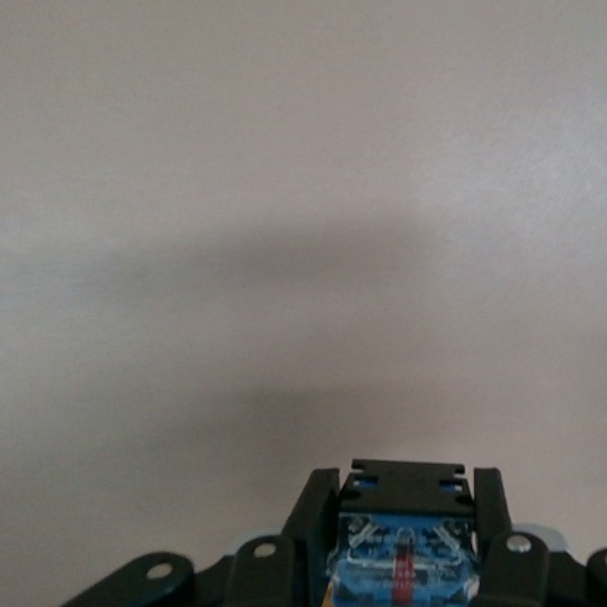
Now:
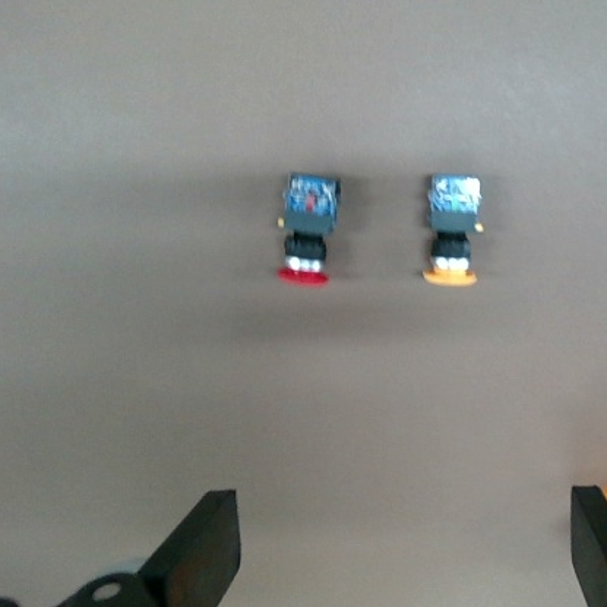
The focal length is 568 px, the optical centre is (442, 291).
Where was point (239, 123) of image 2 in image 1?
[457, 323]
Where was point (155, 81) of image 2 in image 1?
[341, 282]
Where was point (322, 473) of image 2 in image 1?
out of view
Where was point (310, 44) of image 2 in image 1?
[550, 209]
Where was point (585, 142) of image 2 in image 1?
out of view
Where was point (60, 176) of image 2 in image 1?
[214, 423]
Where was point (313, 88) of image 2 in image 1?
[556, 265]
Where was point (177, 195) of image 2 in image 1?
[375, 429]
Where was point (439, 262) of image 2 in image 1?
out of view
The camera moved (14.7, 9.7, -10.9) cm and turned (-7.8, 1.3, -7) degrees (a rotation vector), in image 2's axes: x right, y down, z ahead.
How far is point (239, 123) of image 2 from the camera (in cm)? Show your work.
Same point in image 1: (457, 323)
Lens distortion: small
With the camera's turn undone = (457, 323) rotated by (7.8, -1.3, 7) degrees = (445, 247)
Disparity in x = 445 - 239 = 206 px
Pixels from centre = 445 - 442 = 3 px
Depth = (focal length · move right - pixels from centre · move ahead) / disparity = (568 · 14.7 - 3 · (-10.9)) / 206 = (8349.6 - (-32.7)) / 206 = 8382.3 / 206 = 40.7 cm
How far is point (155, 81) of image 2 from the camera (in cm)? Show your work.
Same point in image 1: (341, 282)
Lens distortion: small
With the camera's turn undone = (341, 282) rotated by (7.8, -1.3, 7) degrees = (333, 191)
Disparity in x = 333 - 155 = 178 px
Pixels from centre = 333 - 442 = -109 px
Depth = (focal length · move right - pixels from centre · move ahead) / disparity = (568 · 14.7 - (-109) · (-10.9)) / 178 = (8349.6 - 1188.1) / 178 = 7161.5 / 178 = 40.2 cm
